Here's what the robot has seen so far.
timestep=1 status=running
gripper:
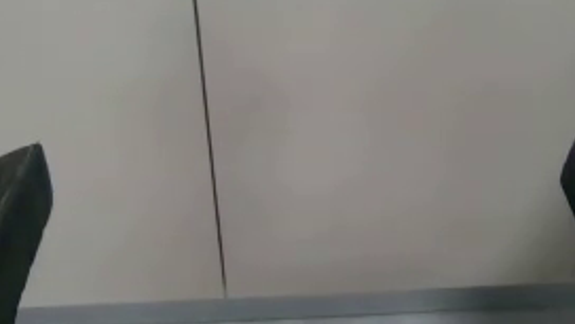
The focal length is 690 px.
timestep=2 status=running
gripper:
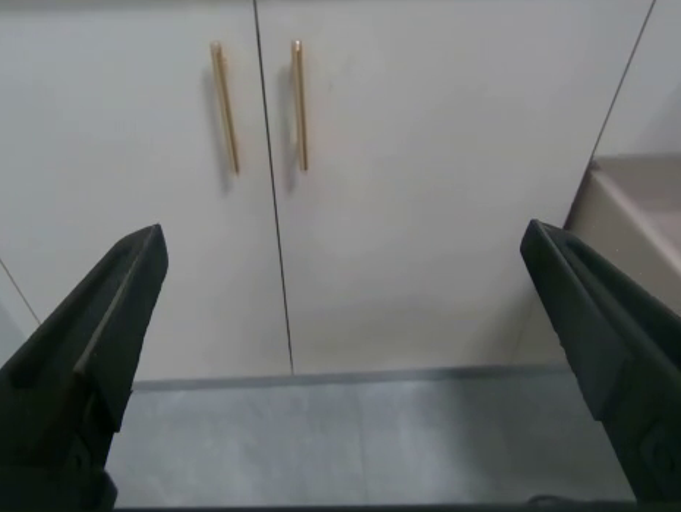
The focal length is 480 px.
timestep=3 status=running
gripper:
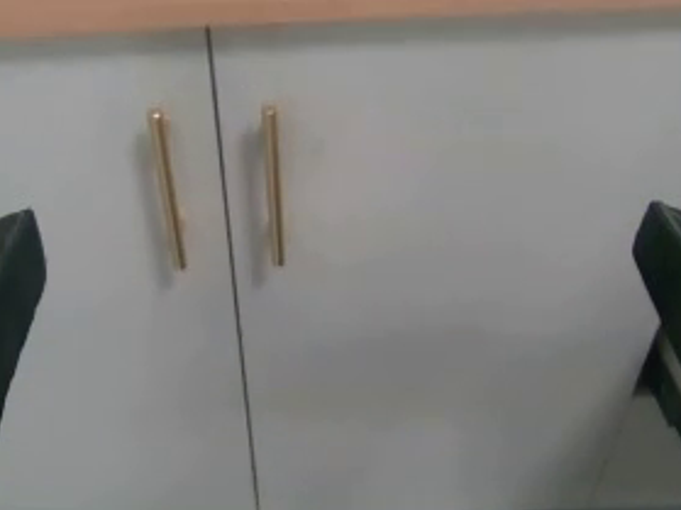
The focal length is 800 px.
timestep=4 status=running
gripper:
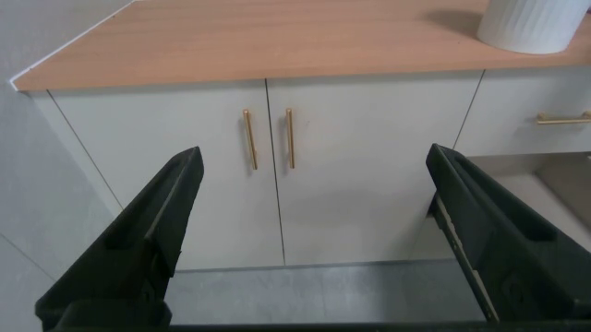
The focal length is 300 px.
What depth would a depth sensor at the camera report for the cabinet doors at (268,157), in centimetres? 66.7 cm
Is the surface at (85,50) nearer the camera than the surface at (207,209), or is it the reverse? The surface at (85,50)
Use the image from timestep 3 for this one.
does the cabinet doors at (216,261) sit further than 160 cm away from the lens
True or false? False
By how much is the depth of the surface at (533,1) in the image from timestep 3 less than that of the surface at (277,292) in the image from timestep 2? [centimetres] 20.4 cm
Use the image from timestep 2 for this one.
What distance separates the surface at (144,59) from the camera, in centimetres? 48.6 cm
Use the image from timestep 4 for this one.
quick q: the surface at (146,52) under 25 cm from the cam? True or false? False
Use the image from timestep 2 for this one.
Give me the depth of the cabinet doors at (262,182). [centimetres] 60.2 cm
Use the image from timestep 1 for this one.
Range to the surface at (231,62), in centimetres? 60.2 cm
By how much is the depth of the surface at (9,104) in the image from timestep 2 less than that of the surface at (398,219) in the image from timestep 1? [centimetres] 23.9 cm
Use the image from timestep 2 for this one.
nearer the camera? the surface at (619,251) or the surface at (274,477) The surface at (619,251)
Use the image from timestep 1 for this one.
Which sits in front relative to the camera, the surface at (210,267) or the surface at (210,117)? The surface at (210,117)
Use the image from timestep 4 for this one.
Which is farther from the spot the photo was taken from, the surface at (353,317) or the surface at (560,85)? The surface at (353,317)
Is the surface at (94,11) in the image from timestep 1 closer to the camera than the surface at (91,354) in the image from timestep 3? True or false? True
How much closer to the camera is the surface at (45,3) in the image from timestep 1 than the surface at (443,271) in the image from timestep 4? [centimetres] 50.3 cm
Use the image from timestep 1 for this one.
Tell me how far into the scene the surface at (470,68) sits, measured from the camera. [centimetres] 62.5 cm
